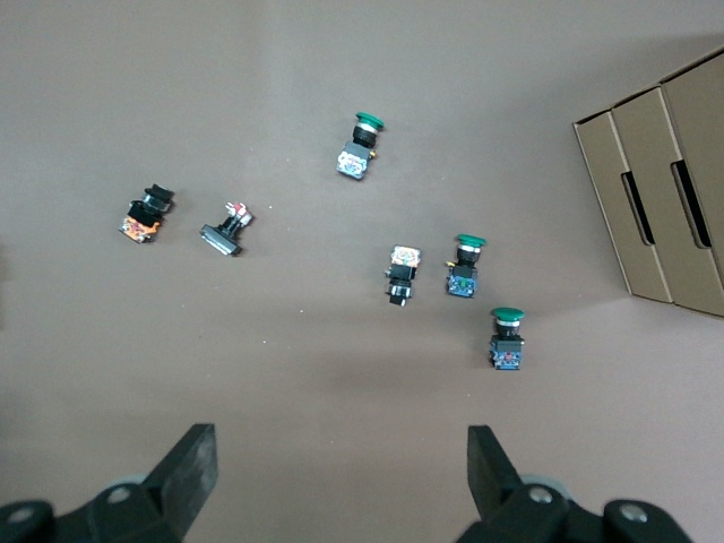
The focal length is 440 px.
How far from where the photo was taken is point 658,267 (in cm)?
49.6

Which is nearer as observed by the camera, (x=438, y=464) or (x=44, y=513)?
(x=44, y=513)

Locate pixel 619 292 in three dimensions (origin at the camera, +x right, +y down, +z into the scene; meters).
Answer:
(0.338, 0.025, 0.578)

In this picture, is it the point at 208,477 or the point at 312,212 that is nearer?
the point at 208,477

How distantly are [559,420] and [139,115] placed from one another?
0.696m

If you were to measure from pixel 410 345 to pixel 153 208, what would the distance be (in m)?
0.379

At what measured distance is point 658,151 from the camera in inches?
16.84

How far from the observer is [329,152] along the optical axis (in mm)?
568

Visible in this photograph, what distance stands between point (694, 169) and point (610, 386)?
32.1 centimetres

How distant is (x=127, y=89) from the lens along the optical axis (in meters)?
0.565

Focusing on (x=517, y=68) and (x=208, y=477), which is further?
(x=517, y=68)

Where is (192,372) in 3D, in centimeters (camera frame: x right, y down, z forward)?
(-23.9, 13.8, 60.5)

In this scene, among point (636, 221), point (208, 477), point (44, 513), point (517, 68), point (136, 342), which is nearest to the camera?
point (44, 513)

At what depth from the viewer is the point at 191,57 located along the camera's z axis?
559 millimetres

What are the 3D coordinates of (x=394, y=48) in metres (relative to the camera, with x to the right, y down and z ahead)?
(0.037, -0.285, 0.552)

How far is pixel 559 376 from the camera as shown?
592 millimetres

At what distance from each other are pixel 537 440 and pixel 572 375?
0.104 metres

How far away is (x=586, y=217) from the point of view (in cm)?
56.9

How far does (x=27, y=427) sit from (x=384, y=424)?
0.509 m

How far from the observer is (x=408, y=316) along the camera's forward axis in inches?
23.17

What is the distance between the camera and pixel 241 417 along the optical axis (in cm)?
61.0

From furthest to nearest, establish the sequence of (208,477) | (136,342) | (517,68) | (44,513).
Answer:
1. (136,342)
2. (517,68)
3. (208,477)
4. (44,513)

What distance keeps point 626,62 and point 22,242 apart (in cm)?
82.8
